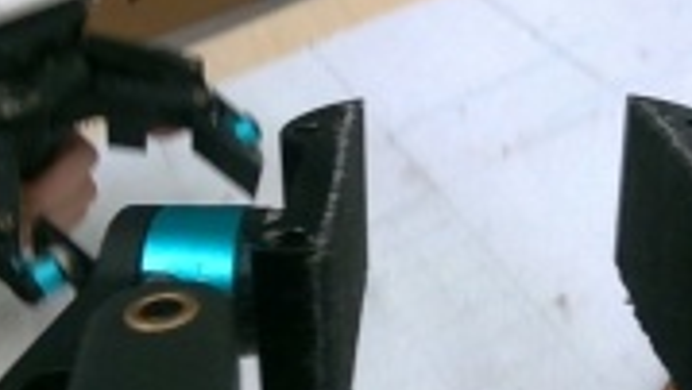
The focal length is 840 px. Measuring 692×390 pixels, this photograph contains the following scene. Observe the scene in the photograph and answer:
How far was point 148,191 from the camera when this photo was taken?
20.77 inches

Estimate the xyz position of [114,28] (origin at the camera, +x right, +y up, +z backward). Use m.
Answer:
(-0.563, 0.409, -2.079)

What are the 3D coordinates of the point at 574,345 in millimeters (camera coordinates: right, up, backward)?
(99, -65, -362)

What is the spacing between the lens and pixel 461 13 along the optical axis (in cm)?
59.5

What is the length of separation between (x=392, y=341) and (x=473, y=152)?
0.14 m

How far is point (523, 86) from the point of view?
51.1 cm

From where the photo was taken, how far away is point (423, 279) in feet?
1.36

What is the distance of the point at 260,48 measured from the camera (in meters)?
0.66

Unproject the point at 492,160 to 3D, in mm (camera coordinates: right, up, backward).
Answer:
(83, 20, -467)

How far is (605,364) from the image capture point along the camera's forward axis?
35.2cm

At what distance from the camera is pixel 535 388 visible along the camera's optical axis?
353mm

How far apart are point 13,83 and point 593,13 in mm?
372

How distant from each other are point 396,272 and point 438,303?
0.03 metres

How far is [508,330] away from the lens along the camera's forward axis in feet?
1.24

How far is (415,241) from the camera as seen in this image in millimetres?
436

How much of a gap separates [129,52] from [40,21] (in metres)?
0.05
